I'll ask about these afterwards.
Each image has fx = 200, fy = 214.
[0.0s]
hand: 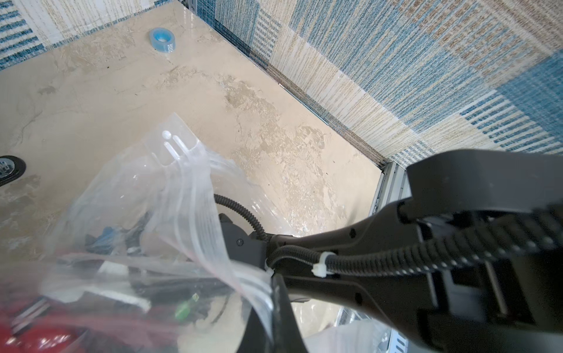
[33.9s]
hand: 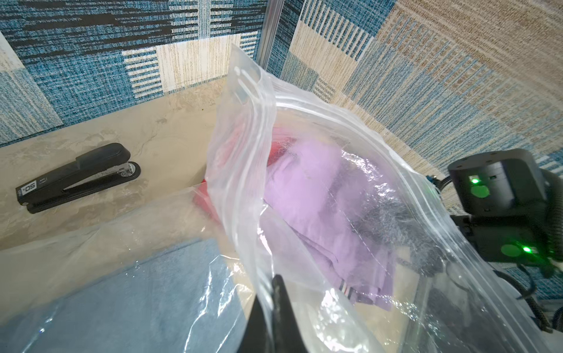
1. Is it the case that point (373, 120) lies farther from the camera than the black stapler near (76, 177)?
yes
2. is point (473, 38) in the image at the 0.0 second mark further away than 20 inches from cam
no
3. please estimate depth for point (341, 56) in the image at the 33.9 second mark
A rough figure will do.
The depth is 21 inches.
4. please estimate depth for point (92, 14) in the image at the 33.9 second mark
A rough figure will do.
Point (92, 14) in the image at the 33.9 second mark sits about 13 inches away.
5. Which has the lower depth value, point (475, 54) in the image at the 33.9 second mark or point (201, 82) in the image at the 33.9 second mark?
That would be point (475, 54) in the image at the 33.9 second mark.
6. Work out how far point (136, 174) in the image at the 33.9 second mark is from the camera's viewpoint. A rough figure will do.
About 15 inches.
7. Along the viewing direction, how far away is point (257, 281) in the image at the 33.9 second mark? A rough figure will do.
Roughly 3 inches.
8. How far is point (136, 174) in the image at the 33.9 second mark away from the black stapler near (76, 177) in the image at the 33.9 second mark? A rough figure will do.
Best guess: 3 inches.
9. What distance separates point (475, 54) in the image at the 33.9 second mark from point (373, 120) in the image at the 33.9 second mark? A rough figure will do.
Roughly 9 inches.
